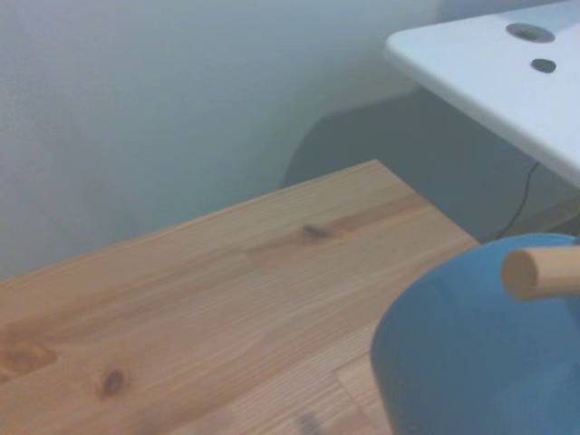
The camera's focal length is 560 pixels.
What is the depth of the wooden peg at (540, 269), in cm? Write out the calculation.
Actual span ≈ 1.0 cm
Opposite edges: (539, 247), (542, 297)
Apparent span = √((542 − 539)² + (297 − 247)²) = 50 px
Depth = focal length × actual span / apparent span = 560 × 1.0 / 50 = 11.2 cm
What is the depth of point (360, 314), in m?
0.401
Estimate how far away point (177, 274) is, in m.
0.416
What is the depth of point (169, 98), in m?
0.726
